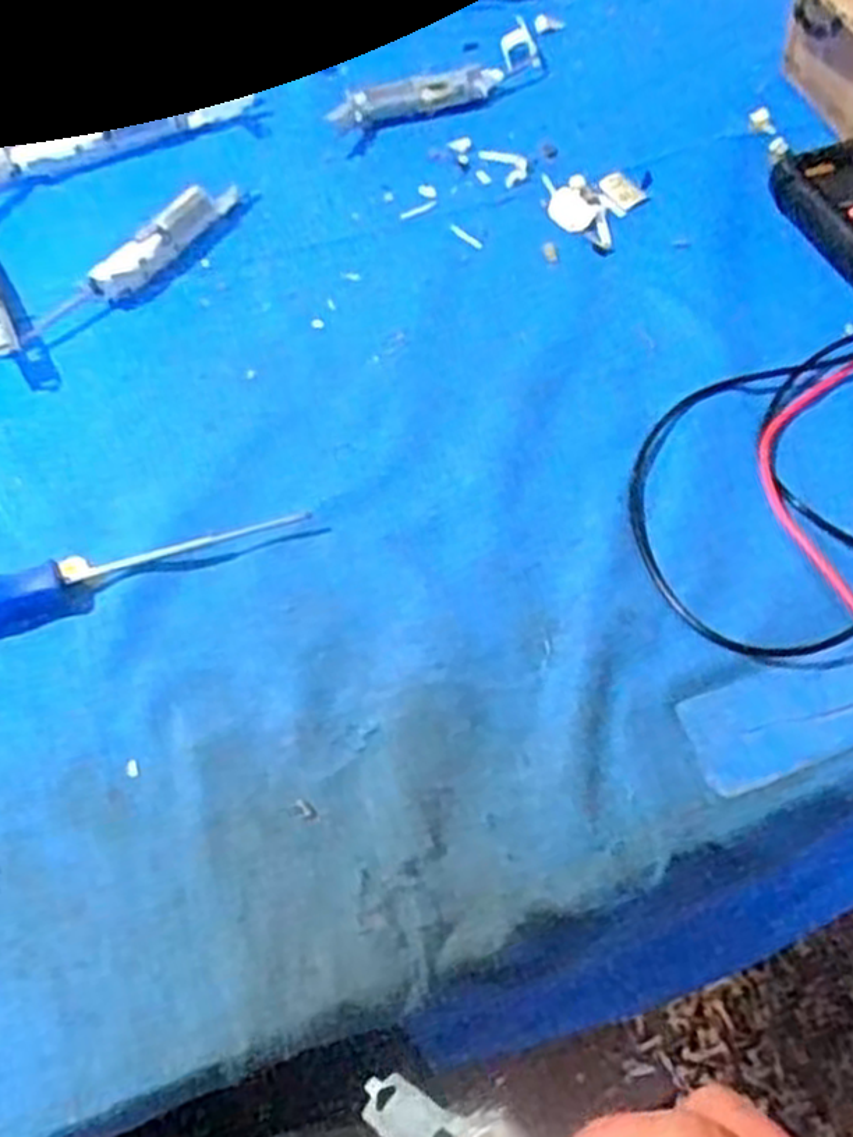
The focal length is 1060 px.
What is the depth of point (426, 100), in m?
0.606
